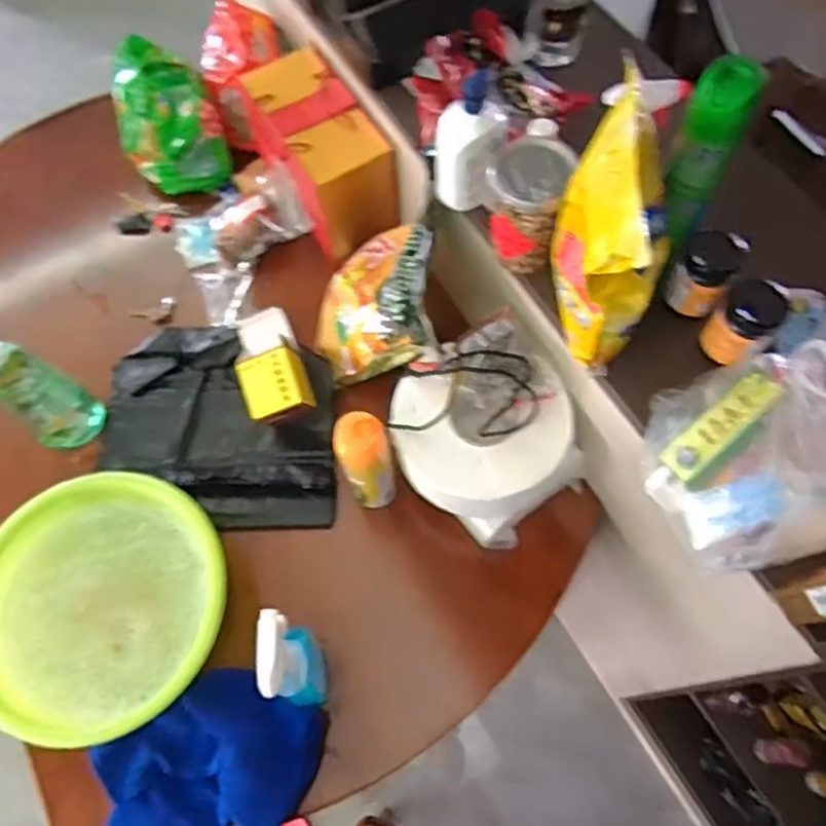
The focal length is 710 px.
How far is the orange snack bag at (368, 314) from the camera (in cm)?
103.0
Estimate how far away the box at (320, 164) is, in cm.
113.0
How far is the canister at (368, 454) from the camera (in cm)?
92.6
